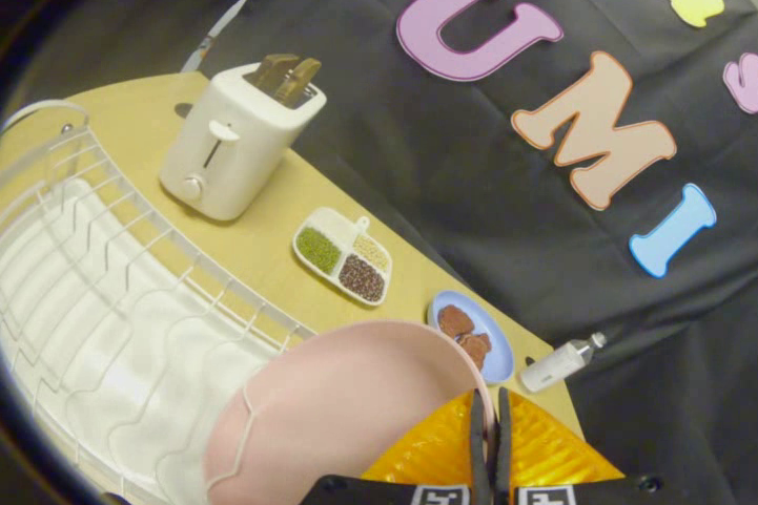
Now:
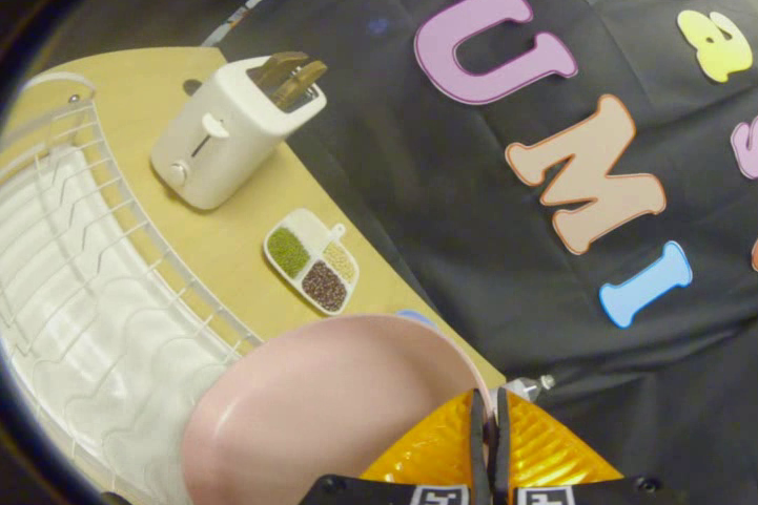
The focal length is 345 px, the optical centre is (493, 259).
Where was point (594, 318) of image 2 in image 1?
[629, 272]
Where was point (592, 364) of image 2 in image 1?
[636, 319]
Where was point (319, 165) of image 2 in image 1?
[328, 166]
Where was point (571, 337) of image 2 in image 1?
[610, 294]
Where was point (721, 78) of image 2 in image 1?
[700, 23]
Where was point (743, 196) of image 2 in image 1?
[748, 131]
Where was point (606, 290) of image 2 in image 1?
[635, 241]
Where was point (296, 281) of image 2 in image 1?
[333, 277]
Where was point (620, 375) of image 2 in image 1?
[665, 327]
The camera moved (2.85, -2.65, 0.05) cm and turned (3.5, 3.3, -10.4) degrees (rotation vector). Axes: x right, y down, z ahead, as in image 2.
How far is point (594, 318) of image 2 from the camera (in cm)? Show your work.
Same point in image 1: (629, 272)
Lens distortion: too large to triangulate
Depth by eye ≈ 94.6 cm
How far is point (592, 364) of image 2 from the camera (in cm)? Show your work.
Same point in image 1: (636, 319)
Lens distortion: too large to triangulate
Depth by eye ≈ 101.1 cm
